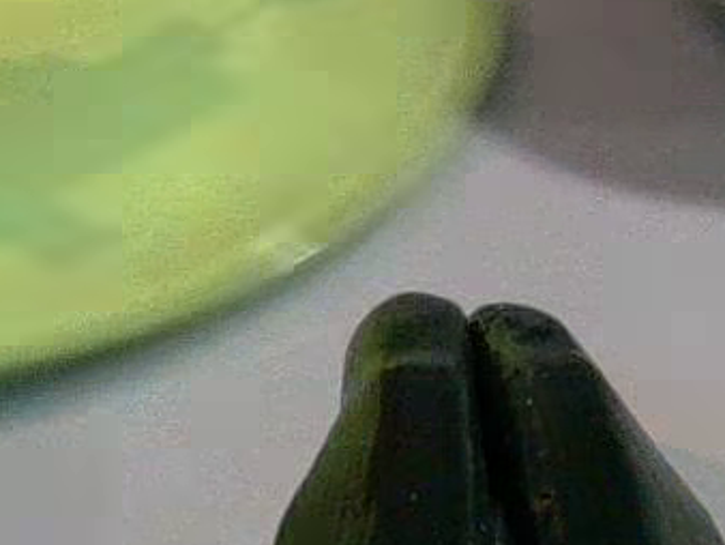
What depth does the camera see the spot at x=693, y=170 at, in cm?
The spot at x=693, y=170 sits about 18.3 centimeters away.
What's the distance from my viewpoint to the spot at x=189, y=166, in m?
It's roughly 0.198 meters from the lens.
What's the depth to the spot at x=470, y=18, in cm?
23.6 centimeters from the camera.
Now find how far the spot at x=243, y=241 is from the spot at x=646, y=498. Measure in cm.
12.2 centimeters or so.
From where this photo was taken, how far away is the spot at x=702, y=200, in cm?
The spot at x=702, y=200 sits about 17.6 centimeters away.
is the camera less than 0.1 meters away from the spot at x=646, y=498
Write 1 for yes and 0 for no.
1
